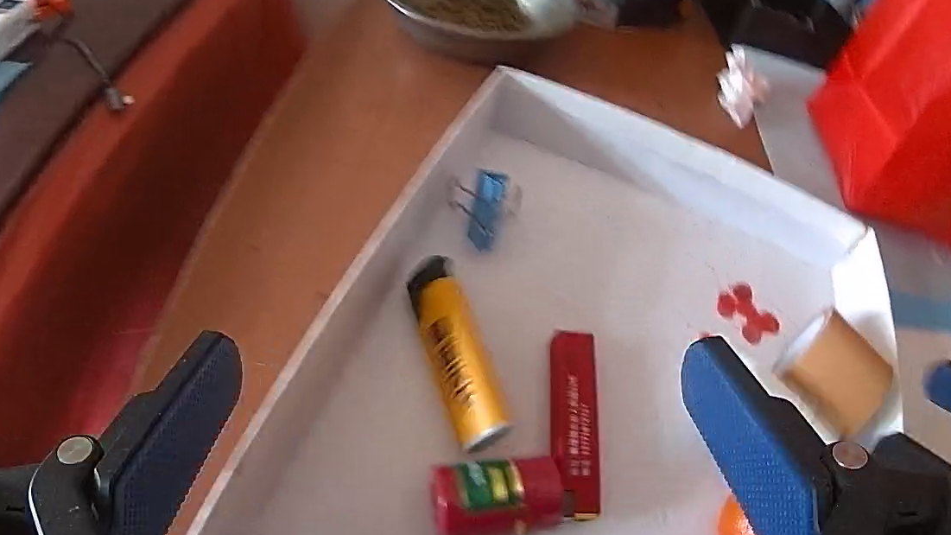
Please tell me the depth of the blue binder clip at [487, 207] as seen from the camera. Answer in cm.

24.2 cm.

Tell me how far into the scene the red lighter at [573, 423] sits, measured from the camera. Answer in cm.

18.7 cm.

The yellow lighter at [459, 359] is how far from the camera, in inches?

7.5 in.

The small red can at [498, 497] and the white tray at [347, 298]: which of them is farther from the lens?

The white tray.

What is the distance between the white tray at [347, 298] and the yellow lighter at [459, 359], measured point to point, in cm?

4.7 cm.

